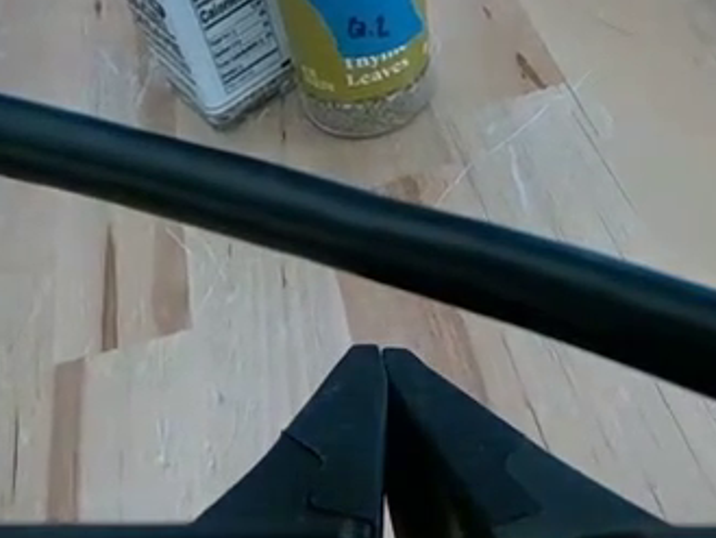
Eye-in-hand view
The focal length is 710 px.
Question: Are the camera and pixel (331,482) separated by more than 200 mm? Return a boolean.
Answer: False

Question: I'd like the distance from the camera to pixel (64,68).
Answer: Close to 276 mm.

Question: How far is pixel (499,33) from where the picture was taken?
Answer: 247 mm.

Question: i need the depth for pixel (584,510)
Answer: It's about 60 mm away.

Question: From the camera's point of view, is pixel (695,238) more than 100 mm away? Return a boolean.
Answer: True

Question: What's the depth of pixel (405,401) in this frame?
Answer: About 85 mm.

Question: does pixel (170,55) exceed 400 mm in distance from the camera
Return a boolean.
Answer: False

